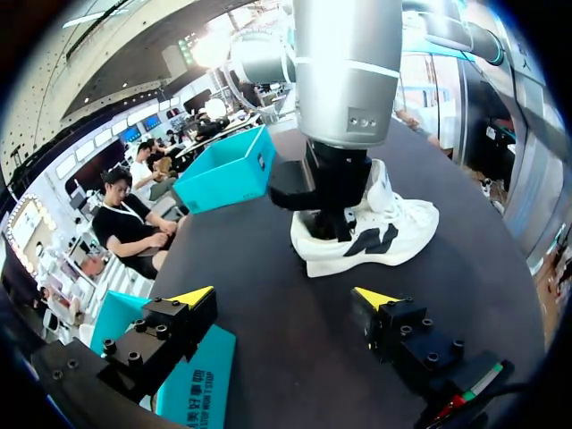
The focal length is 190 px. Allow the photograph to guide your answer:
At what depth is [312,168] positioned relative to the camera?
0.672 ft

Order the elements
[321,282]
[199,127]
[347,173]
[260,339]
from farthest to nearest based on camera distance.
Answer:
[199,127], [321,282], [260,339], [347,173]

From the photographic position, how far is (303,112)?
0.15 metres

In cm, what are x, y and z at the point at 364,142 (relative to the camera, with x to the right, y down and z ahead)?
(6.9, -6.6, 14.4)

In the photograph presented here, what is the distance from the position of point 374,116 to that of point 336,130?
0.04m

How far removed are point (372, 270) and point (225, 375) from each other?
0.31 metres

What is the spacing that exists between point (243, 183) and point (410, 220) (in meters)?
0.46

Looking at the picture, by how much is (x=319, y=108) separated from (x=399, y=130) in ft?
2.53

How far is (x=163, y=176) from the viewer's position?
2252mm

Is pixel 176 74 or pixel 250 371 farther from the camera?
pixel 176 74

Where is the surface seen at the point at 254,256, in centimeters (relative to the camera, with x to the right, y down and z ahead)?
(-6.7, 8.5, 41.4)

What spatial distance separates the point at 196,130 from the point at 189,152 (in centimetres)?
46.3

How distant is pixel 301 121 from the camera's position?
0.16m

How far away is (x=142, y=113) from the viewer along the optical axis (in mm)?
4545

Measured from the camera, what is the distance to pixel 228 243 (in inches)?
18.74

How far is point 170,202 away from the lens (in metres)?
1.78

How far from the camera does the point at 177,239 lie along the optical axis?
57.3 centimetres

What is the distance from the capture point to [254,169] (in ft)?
1.77

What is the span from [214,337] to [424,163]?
689mm

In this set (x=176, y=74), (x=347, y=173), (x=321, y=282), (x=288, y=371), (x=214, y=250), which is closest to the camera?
(x=347, y=173)

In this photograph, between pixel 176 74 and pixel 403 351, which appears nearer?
pixel 403 351

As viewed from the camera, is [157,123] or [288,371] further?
[157,123]

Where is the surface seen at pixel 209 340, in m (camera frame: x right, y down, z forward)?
(-0.110, 0.179, 0.222)
